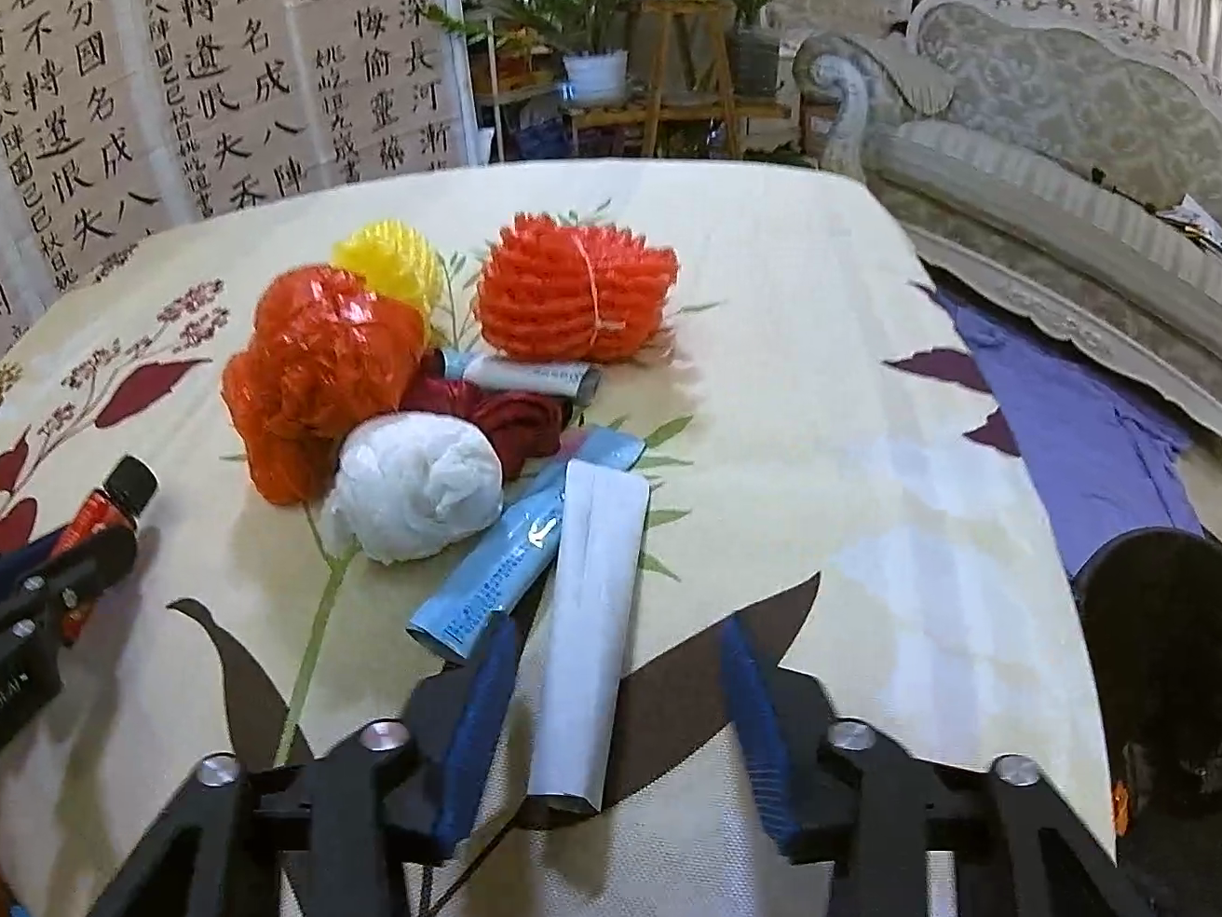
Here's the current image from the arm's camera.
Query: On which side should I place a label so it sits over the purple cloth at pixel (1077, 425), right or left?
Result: right
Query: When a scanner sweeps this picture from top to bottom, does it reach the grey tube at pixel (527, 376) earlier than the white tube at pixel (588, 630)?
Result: yes
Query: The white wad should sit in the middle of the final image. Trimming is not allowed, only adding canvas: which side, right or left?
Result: left
